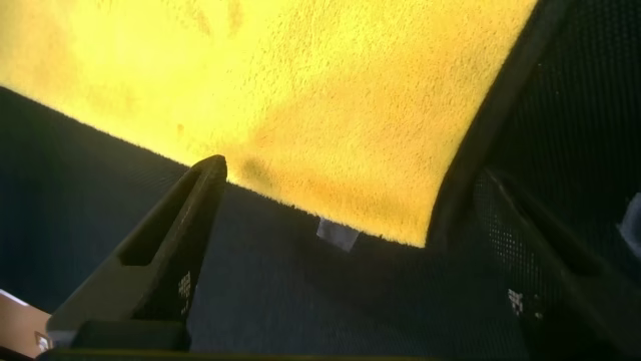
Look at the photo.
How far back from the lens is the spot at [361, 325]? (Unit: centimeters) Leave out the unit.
15.8

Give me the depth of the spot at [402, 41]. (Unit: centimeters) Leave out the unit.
10.3

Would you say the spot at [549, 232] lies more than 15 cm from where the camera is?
no

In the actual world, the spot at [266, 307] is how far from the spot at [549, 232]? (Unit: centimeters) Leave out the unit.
13.4

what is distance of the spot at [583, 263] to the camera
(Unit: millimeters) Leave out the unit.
79

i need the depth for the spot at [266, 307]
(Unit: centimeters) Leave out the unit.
17.2

